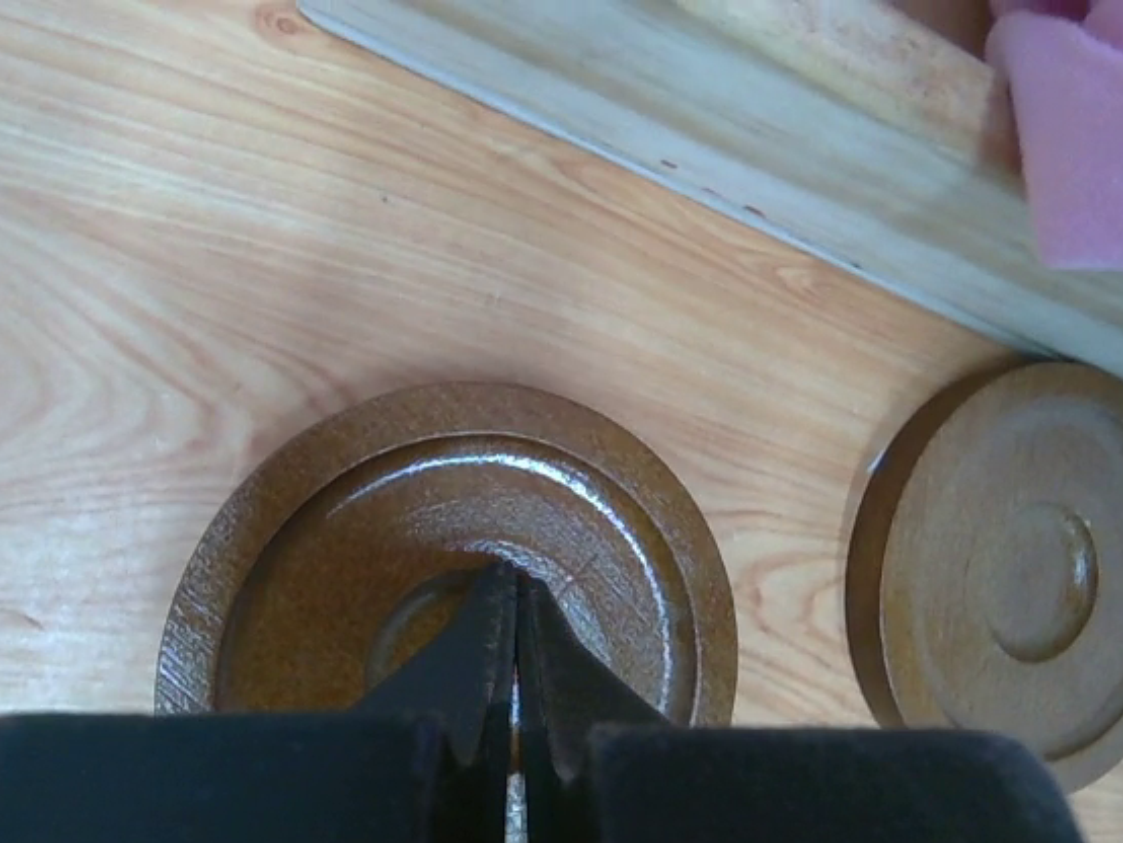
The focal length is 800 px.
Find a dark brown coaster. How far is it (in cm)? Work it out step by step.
Location: (333, 562)
Edge pixels: (198, 544), (719, 556)
Size in the image = √((719 - 198)² + (556 - 544)²) = 521 px
True size ≈ 9.6 cm
Depth = focal length × true size / size in the image = 800 × 9.6 / 521 = 14.7 cm
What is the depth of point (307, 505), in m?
0.133
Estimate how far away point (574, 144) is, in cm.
15.6
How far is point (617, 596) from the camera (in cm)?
15.4
